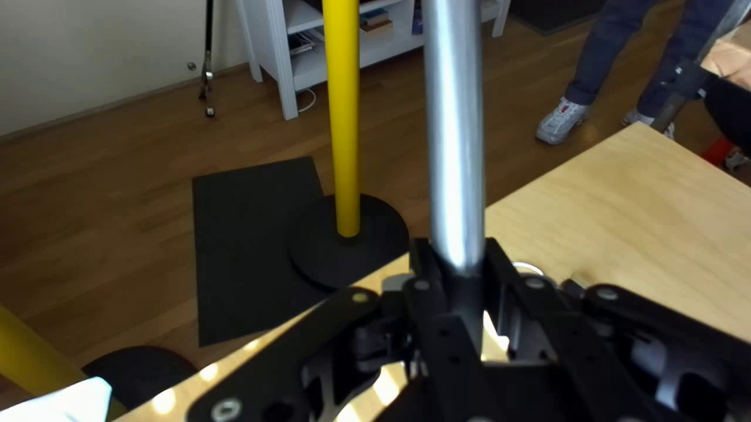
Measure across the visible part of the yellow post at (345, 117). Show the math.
True span ≈ 6.1 cm
Edge pixels: (329, 119), (359, 117)
Span in the image = sqrt((359 - 329)^2 + (119 - 117)^2) = 30 px
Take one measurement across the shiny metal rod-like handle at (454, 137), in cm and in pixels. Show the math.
True span ≈ 1.8 cm
Edge pixels: (427, 138), (483, 136)
Span in the image = sqrt((483 - 427)^2 + (138 - 136)^2) = 56 px
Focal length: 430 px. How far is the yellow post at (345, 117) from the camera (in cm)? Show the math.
Depth = focal length * true span / span in the image = 430 * 6.1 / 30 = 87.4 cm
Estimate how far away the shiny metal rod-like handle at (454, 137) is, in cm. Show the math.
Depth = focal length * true span / span in the image = 430 * 1.8 / 56 = 13.8 cm
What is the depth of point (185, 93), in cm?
174.6
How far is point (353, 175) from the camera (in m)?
1.023
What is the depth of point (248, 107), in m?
1.694
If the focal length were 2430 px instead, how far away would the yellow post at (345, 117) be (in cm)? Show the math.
Depth = focal length * true span / span in the image = 2430 * 6.1 / 30 = 494.1 cm
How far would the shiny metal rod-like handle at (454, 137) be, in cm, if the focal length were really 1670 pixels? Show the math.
Depth = focal length * true span / span in the image = 1670 * 1.8 / 56 = 53.7 cm
